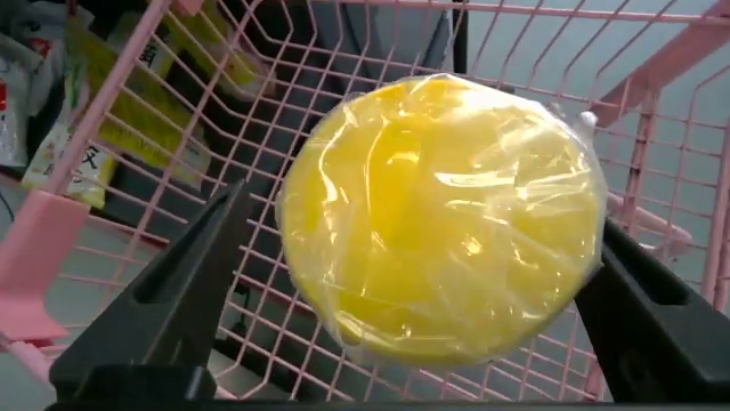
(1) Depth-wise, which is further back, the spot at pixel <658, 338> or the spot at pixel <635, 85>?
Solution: the spot at pixel <635, 85>
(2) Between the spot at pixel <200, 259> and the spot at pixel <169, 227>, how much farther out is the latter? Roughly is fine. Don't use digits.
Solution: thirty-five centimetres
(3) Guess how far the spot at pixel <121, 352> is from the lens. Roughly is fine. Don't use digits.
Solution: six centimetres
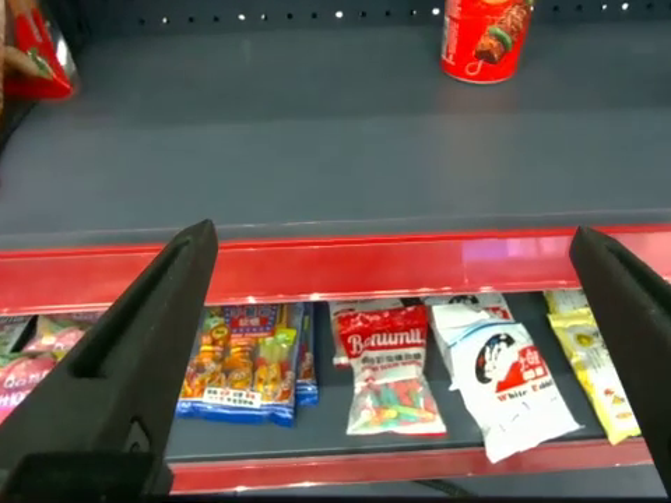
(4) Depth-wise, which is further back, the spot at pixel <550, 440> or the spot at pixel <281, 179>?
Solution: the spot at pixel <550, 440>
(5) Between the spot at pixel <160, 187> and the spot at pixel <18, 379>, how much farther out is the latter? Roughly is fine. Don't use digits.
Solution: thirty-one centimetres
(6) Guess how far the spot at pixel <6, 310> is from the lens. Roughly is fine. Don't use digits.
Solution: twenty-eight centimetres
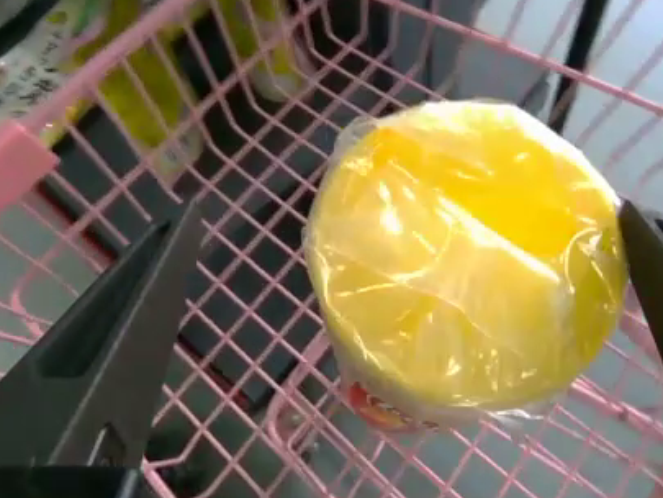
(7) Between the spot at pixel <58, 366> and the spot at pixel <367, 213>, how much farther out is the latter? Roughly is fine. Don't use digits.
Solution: three centimetres
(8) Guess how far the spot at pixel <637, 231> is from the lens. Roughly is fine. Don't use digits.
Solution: eleven centimetres
